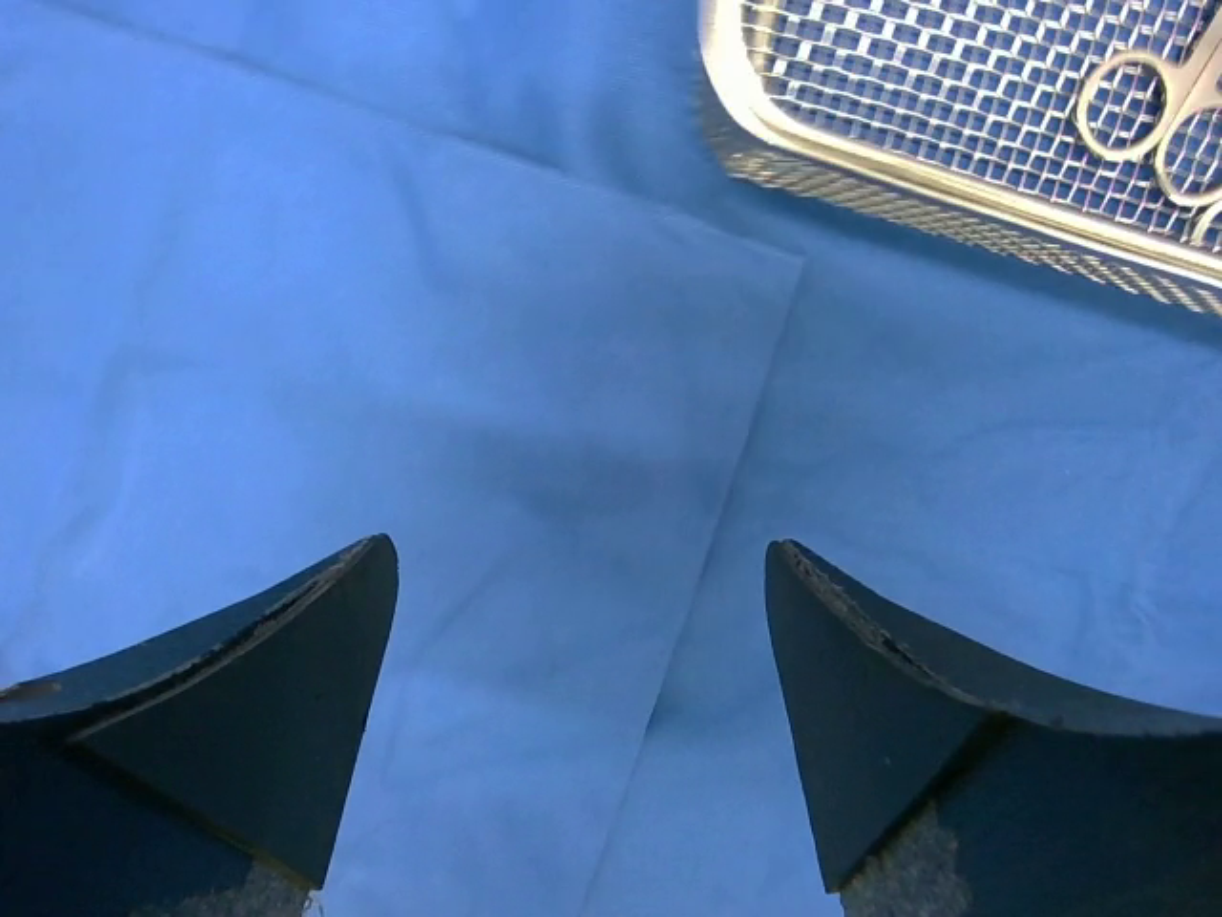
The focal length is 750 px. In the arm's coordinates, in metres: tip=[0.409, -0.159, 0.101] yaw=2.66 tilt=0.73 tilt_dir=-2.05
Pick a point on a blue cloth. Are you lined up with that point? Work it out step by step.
Blue cloth: pixel (417, 272)
Going straight down, the gripper lands at: (593, 481)
Error right in the picture ≈ -0.051 m
Error up in the picture ≈ 0.061 m
Picture right, in the arm's axes = (cos(yaw), sin(yaw)) = (cos(2.66), sin(2.66)) = (-0.886, 0.463)
Picture up, in the arm's axes = (-sin(yaw), cos(yaw)) = (-0.463, -0.886)
Move = error right · picture right + error up · picture up = -0.051 · (-0.886, 0.463) + 0.061 · (-0.463, -0.886) = (0.017, -0.078) m
Target = tip + move = (0.409, -0.159) + (0.017, -0.078) = (0.426, -0.237) m
Length of the move = √(0.017² + (-0.078)²) = 0.080 m
Lined up (within 0.02 m)? 0.080 ≥ 0.02, so no
